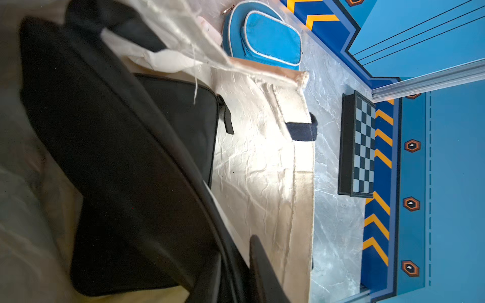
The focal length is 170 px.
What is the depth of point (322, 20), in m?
0.49
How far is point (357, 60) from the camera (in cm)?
60.9
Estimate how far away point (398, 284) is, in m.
0.58
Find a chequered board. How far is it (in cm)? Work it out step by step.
Pixel: (364, 148)
Endpoints: (362, 196), (366, 100)
Span in the image = √((366 - 362)² + (196 - 100)²) = 96 px
True span ≈ 31.1 cm
Depth = focal length · true span / span in the image = 170 · 31.1 / 96 = 55.1 cm
